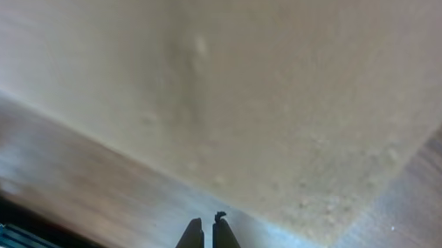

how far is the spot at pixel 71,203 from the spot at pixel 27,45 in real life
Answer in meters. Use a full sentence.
From the spot at pixel 27,45 to the spot at pixel 71,203 it is 0.24 metres.
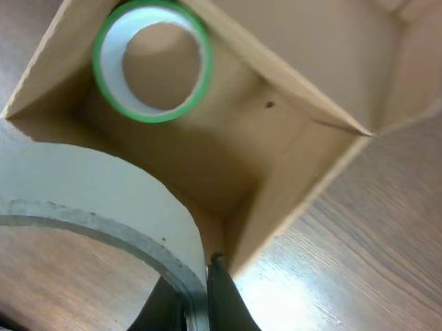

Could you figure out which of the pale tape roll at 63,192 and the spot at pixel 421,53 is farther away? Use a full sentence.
Comparing the pale tape roll at 63,192 with the spot at pixel 421,53, the object at greater depth is the spot at pixel 421,53.
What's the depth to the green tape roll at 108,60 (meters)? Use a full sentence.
The scene depth at the green tape roll at 108,60 is 0.23 metres.
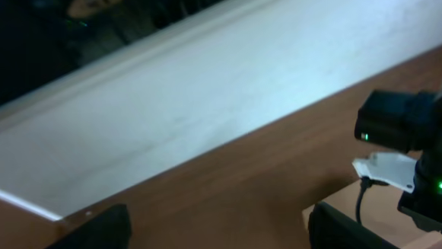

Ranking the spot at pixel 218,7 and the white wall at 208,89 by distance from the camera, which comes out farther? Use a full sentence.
Between the spot at pixel 218,7 and the white wall at 208,89, the more distant from the lens is the white wall at 208,89.
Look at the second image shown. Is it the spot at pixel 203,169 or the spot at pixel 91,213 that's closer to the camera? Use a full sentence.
Checking the spot at pixel 203,169 against the spot at pixel 91,213, the one with less depth is the spot at pixel 91,213.
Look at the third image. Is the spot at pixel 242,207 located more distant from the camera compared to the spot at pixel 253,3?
Yes.
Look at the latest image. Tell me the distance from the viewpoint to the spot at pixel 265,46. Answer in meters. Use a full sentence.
The spot at pixel 265,46 is at a depth of 0.61 metres.
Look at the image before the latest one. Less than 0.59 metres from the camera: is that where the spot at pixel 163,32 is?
Yes.
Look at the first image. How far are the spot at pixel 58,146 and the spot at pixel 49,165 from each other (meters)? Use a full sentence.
Between the spot at pixel 58,146 and the spot at pixel 49,165, the distance is 0.03 metres.
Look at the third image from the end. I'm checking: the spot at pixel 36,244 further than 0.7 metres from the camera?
No.
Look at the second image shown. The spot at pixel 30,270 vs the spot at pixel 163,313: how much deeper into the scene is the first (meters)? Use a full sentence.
The camera's distance to the spot at pixel 30,270 is greater than its distance to the spot at pixel 163,313 by 0.26 metres.
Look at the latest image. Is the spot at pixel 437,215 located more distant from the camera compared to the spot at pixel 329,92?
No.
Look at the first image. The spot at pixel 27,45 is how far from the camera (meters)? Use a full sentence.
The picture puts the spot at pixel 27,45 at a depth of 0.14 metres.
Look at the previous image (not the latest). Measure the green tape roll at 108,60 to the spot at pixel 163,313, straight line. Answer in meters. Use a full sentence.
Going straight from the green tape roll at 108,60 to the spot at pixel 163,313 covers 0.22 metres.
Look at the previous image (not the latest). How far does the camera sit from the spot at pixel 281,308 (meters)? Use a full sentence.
The distance from the camera to the spot at pixel 281,308 is 0.33 metres.
